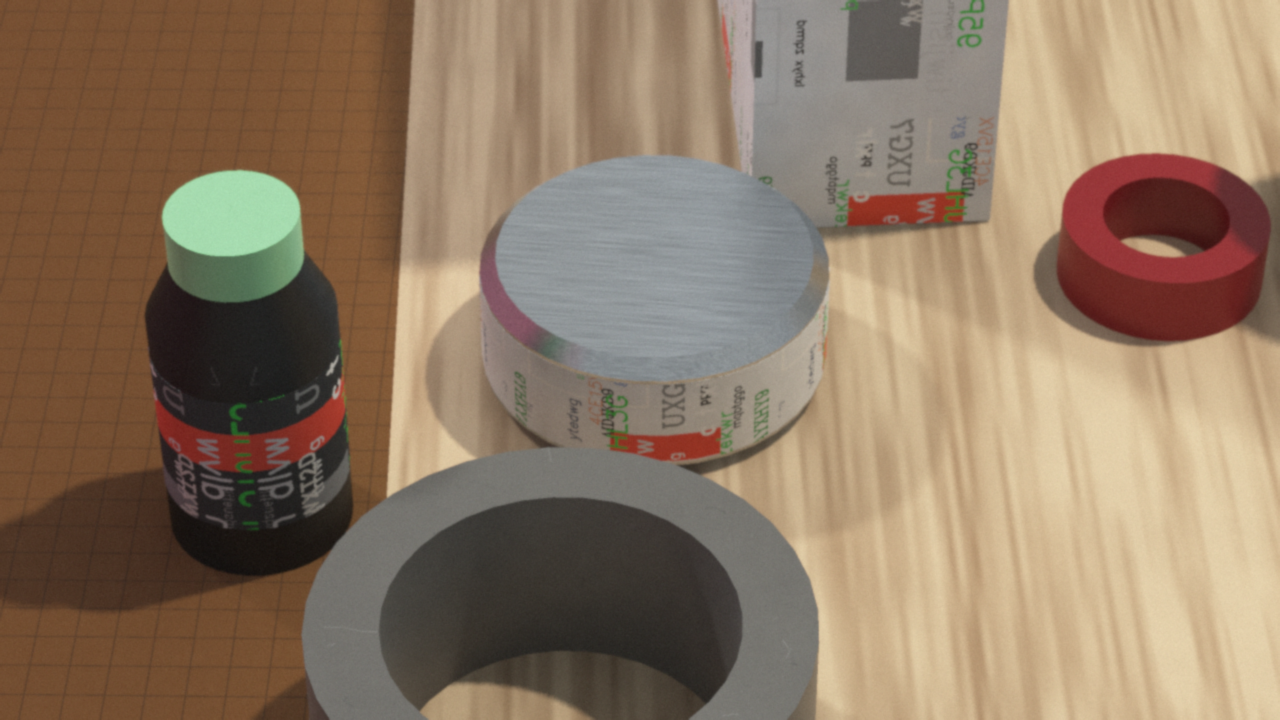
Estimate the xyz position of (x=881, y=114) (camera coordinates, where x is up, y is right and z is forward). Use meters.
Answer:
(0.062, 0.061, 0.856)

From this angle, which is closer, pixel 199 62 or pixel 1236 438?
pixel 1236 438

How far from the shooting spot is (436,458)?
2.669 ft

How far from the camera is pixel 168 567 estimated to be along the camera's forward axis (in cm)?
78.6

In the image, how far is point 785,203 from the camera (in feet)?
2.727

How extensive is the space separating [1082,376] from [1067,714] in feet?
0.375

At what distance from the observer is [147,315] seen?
2.477ft

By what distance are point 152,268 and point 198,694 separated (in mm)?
152

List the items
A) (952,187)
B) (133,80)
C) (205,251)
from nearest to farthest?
1. (205,251)
2. (952,187)
3. (133,80)

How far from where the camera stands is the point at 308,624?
0.705m

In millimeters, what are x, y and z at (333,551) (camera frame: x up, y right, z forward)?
(-41, -65, 721)

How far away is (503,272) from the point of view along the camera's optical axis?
81.1 centimetres

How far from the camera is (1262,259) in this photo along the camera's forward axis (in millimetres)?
846

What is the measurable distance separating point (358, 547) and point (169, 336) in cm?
6.7

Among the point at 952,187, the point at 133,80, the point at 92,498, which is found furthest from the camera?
the point at 133,80

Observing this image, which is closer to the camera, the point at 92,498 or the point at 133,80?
the point at 92,498

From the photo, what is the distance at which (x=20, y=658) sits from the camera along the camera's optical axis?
764 mm

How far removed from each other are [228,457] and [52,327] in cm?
11.1

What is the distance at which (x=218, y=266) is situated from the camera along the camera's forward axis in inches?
28.78

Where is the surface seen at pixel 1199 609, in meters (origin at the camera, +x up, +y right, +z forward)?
(-0.057, 0.128, 0.775)

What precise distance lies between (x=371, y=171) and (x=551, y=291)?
4.35 inches

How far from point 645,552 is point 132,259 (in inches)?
7.82
